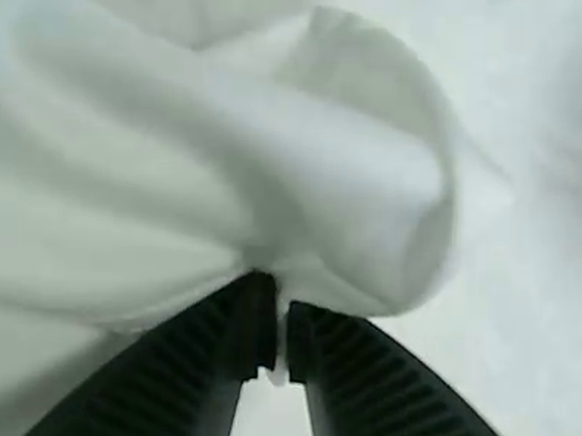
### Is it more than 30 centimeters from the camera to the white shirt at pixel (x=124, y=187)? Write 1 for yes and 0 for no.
0

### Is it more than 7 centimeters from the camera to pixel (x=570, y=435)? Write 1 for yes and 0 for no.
1

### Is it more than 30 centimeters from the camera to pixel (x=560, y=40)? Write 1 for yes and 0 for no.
0

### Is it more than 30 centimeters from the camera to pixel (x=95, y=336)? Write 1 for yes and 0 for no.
0

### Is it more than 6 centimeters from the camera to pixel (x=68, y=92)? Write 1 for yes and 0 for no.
1

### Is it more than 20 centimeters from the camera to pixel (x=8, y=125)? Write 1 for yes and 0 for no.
0

